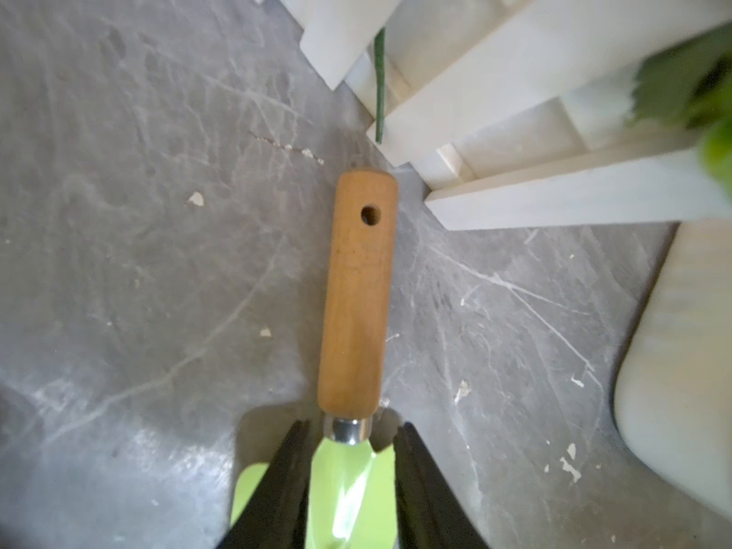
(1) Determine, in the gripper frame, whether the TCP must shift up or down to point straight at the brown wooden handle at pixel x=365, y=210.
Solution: up
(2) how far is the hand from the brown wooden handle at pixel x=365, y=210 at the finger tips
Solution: about 2.7 in
